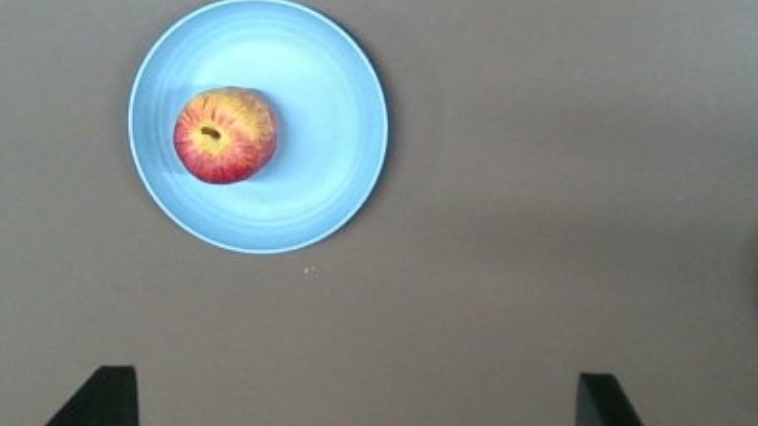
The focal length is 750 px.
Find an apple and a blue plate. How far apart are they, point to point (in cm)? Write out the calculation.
Apple: pixel (227, 125), depth ≈ 53.1 cm
Blue plate: pixel (277, 48), depth ≈ 57.8 cm
Gap in the image plane ≈ 6.6 cm
Depth gap = 57.8 - 53.1 = 4.7 cm
Distance = √(gap in the image plane² + depth gap²) = √(6.6² + 4.7²) = 8.1 cm
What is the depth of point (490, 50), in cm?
58.5
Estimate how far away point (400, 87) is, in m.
0.589
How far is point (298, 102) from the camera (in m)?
0.584
